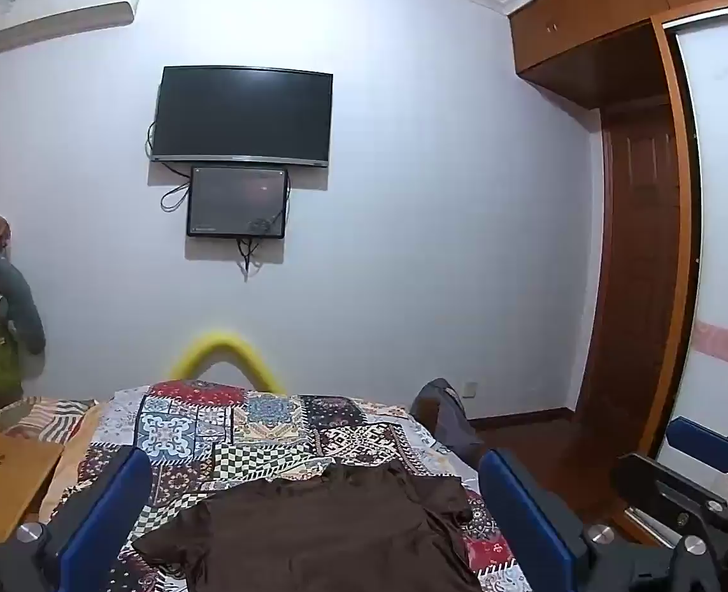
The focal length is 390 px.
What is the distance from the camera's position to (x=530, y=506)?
8.1 cm

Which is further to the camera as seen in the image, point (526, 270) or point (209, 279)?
point (526, 270)

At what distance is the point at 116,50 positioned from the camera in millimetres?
1267

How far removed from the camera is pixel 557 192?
2.079 m

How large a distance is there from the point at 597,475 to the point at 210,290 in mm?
2113

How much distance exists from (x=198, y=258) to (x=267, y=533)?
1322 millimetres

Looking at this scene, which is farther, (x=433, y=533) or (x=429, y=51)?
(x=429, y=51)

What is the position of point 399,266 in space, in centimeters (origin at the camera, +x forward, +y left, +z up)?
(181.3, -16.6, 13.7)

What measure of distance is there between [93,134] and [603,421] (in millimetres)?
3120

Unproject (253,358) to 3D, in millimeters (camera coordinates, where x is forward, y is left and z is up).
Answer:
(1640, 481, -269)

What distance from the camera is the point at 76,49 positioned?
1191 millimetres

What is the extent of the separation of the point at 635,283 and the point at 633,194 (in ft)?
1.743

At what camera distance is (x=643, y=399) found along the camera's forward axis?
174.8 cm

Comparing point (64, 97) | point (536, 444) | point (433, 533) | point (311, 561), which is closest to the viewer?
point (311, 561)

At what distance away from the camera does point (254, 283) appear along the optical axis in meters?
1.621

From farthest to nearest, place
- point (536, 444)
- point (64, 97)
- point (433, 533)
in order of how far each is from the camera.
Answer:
point (536, 444)
point (64, 97)
point (433, 533)

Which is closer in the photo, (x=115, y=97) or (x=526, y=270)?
(x=115, y=97)

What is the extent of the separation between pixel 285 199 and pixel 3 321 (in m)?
1.335

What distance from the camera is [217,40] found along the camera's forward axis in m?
1.410

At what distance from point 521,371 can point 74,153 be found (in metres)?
2.577

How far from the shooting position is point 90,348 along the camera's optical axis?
1.409 metres

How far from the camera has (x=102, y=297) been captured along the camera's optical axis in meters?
1.410

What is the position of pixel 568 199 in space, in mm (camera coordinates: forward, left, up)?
(2113, -1256, 611)
